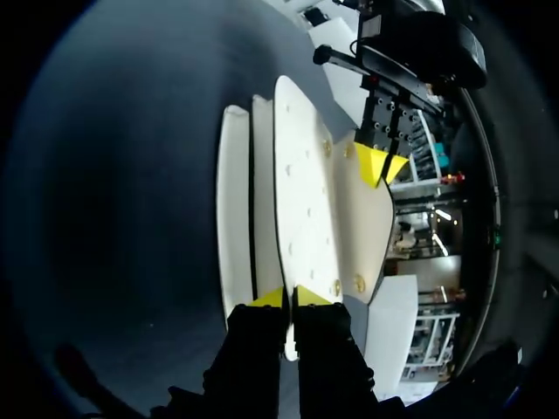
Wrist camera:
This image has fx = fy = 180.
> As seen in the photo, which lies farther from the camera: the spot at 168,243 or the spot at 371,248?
That's the spot at 371,248.
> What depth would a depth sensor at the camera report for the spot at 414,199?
I'd estimate 222.7 cm.
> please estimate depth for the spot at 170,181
10.1 cm from the camera.
